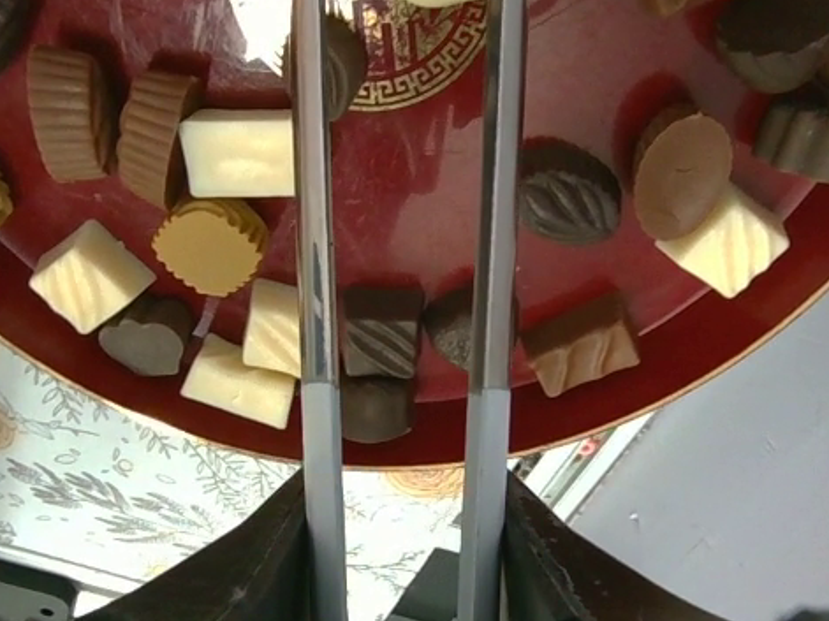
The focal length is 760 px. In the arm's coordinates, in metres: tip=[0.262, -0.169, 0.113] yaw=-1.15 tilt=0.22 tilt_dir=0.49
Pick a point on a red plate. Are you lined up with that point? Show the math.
Red plate: at (136, 6)
Where the gripper would land: (414, 229)
Error right in the image ≈ -0.069 m
Error up in the image ≈ 0.065 m
Image right, in the arm's axes = (cos(yaw), sin(yaw)) = (cos(-1.15), sin(-1.15)) = (0.408, -0.913)
Image up, in the arm's axes = (-sin(yaw), cos(yaw)) = (0.913, 0.408)
Move = error right × image right + error up × image up = -0.069 × (0.408, -0.913) + 0.065 × (0.913, 0.408) = (0.031, 0.090) m
Target = tip + move = (0.262, -0.169) + (0.031, 0.090) = (0.293, -0.079) m
Distance to move = √(0.031² + 0.090²) = 0.095 m
Lined up (within 0.02 m)? 0.095 ≥ 0.02, so no
